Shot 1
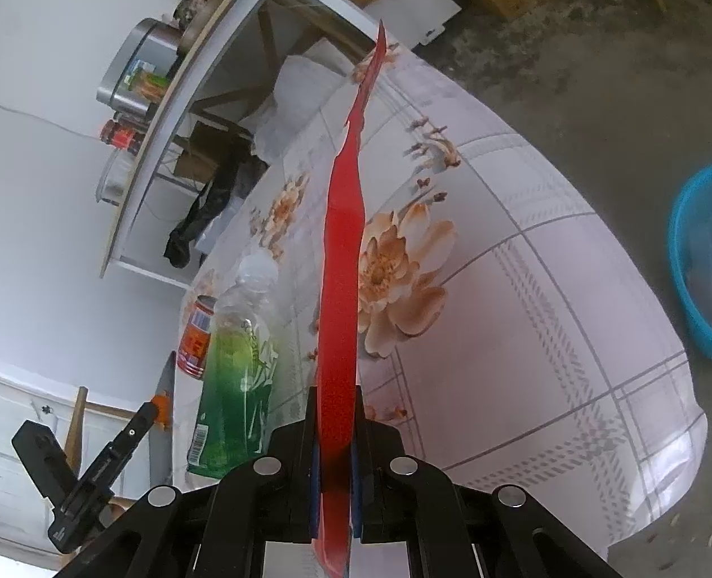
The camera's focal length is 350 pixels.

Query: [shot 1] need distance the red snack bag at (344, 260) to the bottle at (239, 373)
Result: The distance is about 9.0 in.
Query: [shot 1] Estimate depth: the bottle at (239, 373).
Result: Maybe 11.0 in.
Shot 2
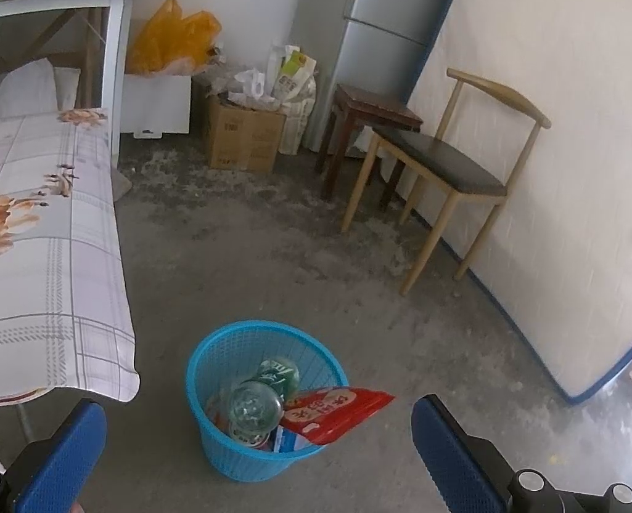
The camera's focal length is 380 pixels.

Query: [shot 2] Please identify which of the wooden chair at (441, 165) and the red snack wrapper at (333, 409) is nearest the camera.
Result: The red snack wrapper is closer to the camera.
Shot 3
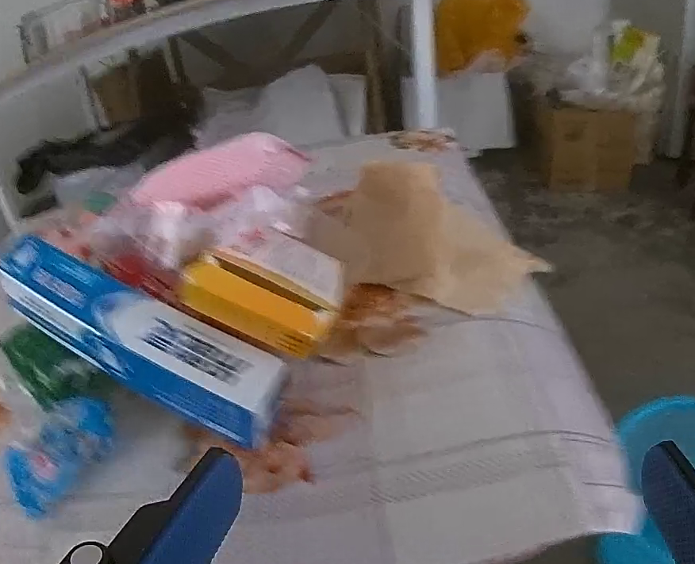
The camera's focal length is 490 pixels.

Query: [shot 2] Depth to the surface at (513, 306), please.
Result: 49.8 in, roughly.
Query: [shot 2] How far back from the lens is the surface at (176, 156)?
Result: Roughly 60.2 in from the viewpoint.
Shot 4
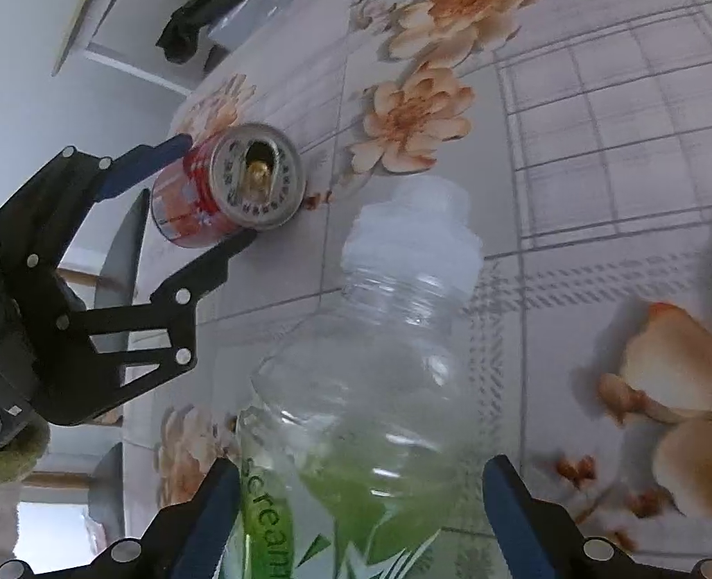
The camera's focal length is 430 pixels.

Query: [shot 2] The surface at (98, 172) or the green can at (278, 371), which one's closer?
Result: The surface at (98, 172) is closest.
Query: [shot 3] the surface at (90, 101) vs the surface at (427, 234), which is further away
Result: The surface at (90, 101) is farther.
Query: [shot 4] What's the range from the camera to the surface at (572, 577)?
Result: It's about 2.5 in away.
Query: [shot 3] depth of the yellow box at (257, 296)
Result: I'd say 8.7 in.
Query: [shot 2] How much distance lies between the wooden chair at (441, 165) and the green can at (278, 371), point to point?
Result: Approximately 31.2 in.
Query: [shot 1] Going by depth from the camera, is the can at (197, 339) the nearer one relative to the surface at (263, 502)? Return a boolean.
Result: False
